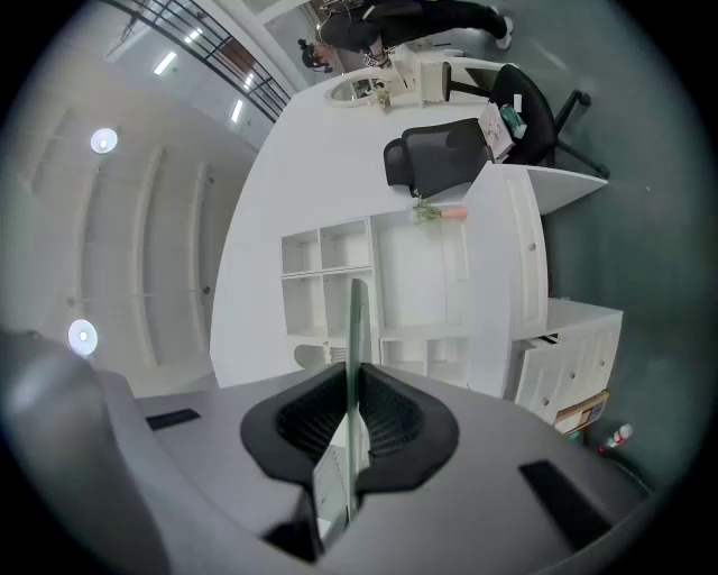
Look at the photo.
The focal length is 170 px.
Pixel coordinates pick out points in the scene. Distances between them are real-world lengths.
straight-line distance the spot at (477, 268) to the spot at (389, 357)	84 cm
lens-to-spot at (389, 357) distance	118 cm
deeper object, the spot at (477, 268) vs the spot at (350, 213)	the spot at (350, 213)
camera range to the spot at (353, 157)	116 cm
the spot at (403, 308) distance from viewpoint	114 cm
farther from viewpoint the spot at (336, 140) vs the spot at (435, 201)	the spot at (336, 140)
